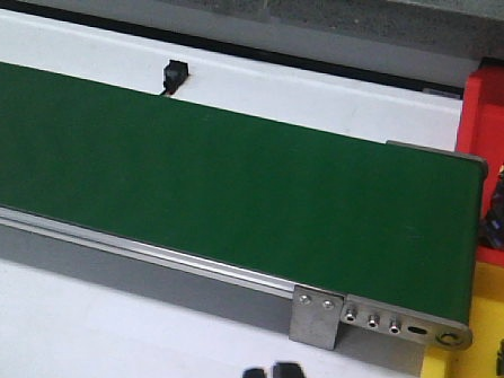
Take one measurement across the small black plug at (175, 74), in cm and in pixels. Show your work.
True span ≈ 3.4 cm
Edges: (175, 90), (176, 60)
Span in the image = √((176 − 175)² + (90 − 60)²) = 30 px
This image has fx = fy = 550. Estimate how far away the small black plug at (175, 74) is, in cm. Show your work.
Depth = focal length × true span / span in the image = 550 × 3.4 / 30 = 62.3 cm
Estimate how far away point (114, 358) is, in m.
0.40
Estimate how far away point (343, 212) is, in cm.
39.3
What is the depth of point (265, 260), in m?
0.37
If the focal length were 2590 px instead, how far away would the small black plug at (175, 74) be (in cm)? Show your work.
Depth = focal length × true span / span in the image = 2590 × 3.4 / 30 = 293.5 cm
